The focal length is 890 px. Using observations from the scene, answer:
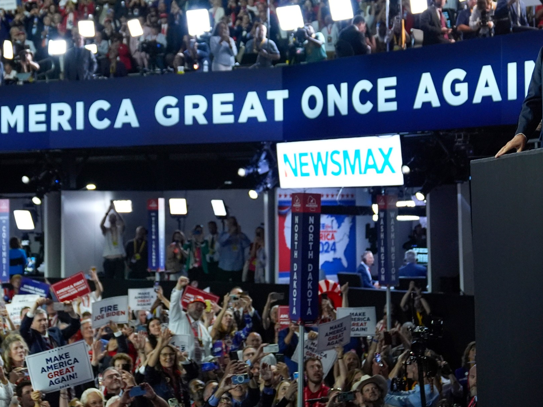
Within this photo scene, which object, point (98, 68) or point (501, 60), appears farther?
point (98, 68)

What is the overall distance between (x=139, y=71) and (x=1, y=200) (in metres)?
3.16

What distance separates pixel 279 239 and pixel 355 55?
5483mm

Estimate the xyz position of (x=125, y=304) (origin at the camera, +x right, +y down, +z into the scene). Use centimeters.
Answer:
(-181, 125, 1099)

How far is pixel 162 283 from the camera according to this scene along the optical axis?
1601cm

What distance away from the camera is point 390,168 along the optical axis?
479 inches

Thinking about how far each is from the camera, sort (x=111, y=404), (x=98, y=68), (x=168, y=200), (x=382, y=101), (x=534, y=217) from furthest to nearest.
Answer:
(x=168, y=200) > (x=98, y=68) > (x=382, y=101) > (x=111, y=404) > (x=534, y=217)

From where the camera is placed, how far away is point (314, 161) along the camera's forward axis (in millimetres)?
13082

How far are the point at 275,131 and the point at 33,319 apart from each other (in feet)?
15.3

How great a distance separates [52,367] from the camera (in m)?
8.08

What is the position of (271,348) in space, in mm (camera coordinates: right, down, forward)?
(0, 1563, 9583)

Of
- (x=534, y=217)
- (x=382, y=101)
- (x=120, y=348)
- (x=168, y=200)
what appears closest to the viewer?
(x=534, y=217)

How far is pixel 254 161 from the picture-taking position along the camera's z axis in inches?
619

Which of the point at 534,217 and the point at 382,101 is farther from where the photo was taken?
the point at 382,101

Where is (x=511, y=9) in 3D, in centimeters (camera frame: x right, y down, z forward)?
(274, -222, 1022)

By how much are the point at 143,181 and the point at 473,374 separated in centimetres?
1299

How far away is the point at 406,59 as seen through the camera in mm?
11439

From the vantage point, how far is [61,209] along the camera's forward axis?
18449 mm

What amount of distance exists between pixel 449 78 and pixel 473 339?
3.45m

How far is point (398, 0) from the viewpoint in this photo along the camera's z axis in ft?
36.9

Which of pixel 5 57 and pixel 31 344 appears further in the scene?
pixel 5 57

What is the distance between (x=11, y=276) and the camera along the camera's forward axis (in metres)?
17.2

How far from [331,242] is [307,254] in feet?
31.0
